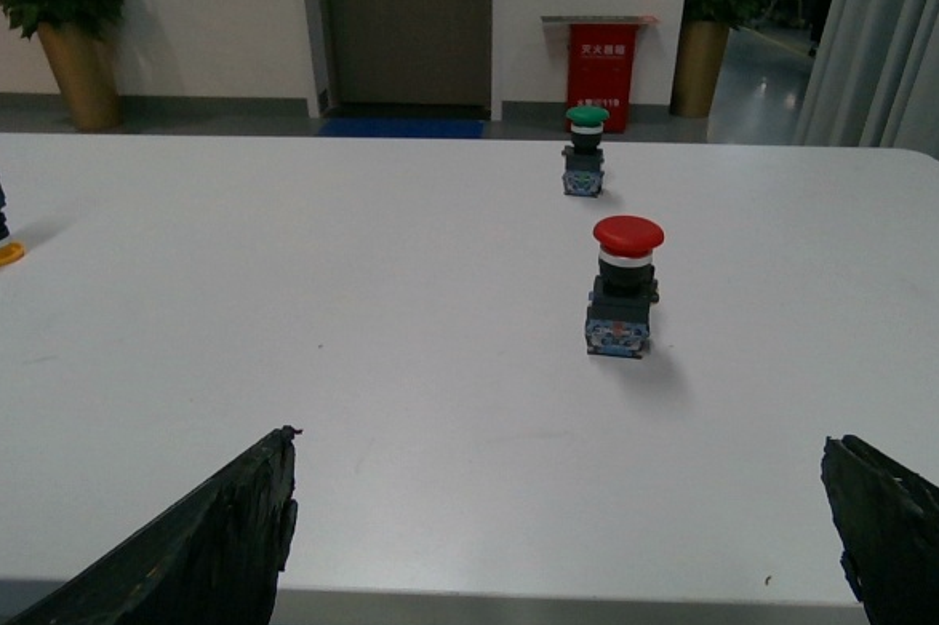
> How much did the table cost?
The photo doesn't show what the table cost, so I can't tell.
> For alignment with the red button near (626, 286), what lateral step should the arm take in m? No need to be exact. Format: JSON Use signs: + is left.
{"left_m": -0.06}
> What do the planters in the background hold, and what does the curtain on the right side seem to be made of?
The planters hold leafy plants, and the curtain seems to be made of fabric.
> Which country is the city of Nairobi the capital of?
Nairobi is the capital of Kenya.
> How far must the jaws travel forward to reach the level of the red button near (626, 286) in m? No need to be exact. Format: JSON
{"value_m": 0.23}
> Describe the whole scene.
A white table holds a red push button and a green push button standing upright, with part of a yellow-tipped object at the left edge. Two dark gripper fingers reach in from the bottom corners. Behind the table are a door, a blue mat, potted plants and a red box with Chinese writing on it.
